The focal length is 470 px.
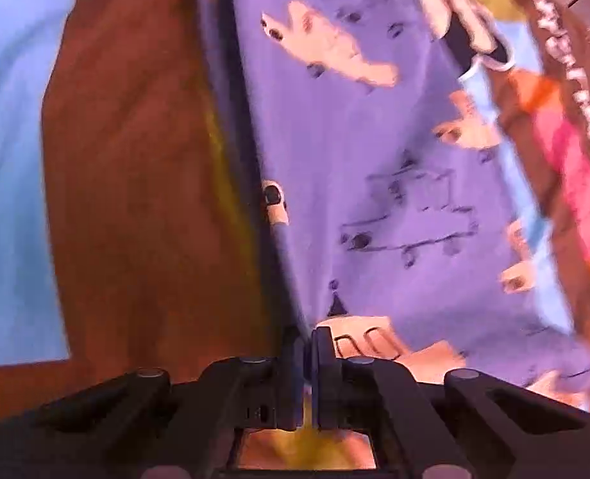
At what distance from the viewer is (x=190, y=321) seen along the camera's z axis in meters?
0.157

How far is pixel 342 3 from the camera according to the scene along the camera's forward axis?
246 mm

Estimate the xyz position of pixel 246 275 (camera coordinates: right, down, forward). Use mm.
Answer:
(-18, 13, 174)

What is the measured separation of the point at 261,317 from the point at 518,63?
0.393 m

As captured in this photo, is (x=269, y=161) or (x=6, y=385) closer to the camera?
(x=6, y=385)

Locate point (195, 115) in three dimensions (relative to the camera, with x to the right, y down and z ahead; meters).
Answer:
(-0.041, -0.051, 0.191)

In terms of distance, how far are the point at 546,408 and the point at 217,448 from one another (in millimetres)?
55

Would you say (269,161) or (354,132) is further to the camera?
(354,132)

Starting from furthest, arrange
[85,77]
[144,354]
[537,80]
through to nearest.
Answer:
[537,80] → [85,77] → [144,354]

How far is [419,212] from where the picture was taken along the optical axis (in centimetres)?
21.5

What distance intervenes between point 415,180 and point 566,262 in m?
0.186

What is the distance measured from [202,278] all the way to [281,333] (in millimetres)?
34

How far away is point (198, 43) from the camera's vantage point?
8.01 inches

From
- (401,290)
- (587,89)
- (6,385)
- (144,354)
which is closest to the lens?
(6,385)

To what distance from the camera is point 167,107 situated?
186 mm

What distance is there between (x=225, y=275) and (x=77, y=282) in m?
0.053

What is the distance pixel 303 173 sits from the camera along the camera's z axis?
187mm

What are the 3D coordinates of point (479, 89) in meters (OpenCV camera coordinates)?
(0.145, -0.118, 0.346)

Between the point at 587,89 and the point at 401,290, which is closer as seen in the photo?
the point at 401,290

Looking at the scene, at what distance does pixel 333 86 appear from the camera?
21.8 centimetres

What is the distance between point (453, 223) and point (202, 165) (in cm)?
12.1

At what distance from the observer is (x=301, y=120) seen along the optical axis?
197 millimetres

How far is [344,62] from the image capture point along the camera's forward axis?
0.751 feet
